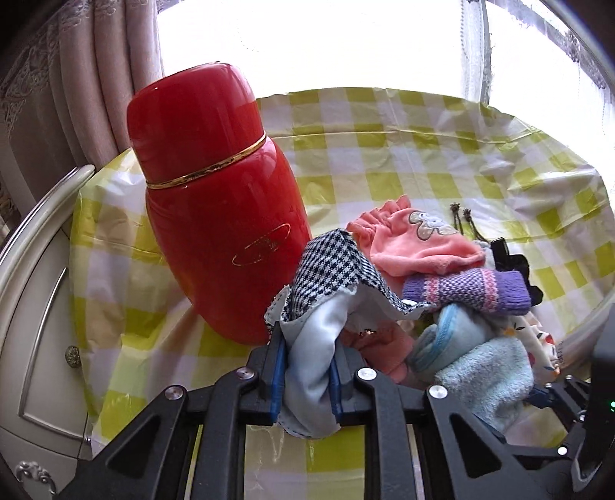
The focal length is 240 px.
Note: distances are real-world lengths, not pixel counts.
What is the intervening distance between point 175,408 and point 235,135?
0.455ft

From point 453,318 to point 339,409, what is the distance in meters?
0.131

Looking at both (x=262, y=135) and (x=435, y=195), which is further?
(x=435, y=195)

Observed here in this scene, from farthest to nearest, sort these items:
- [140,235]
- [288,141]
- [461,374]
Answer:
1. [288,141]
2. [140,235]
3. [461,374]

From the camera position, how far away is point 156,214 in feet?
0.435

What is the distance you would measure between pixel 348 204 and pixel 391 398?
0.314m

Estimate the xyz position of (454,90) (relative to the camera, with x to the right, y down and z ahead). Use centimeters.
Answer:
(36.4, -41.9, 35.9)

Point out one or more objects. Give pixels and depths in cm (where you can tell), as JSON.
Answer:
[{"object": "red flask", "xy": [219, 215], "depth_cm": 13.4}, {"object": "white cabinet", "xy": [31, 308]}, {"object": "white-lined black-and-white checked cloth", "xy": [331, 269], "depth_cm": 10.6}, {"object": "yellow-checked table", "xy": [423, 154], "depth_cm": 36.0}]

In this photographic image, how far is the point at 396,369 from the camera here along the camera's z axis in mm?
155

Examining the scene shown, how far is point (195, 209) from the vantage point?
0.129 metres

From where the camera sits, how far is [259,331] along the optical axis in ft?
0.672

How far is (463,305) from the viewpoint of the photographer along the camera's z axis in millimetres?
161

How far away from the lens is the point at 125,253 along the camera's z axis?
0.215m

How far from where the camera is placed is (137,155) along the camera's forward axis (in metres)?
0.112

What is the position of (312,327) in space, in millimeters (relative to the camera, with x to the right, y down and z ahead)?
(4, 25, 94)

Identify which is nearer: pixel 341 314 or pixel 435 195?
pixel 341 314

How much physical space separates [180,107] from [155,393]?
24.2cm

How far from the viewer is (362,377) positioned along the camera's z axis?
0.244 ft
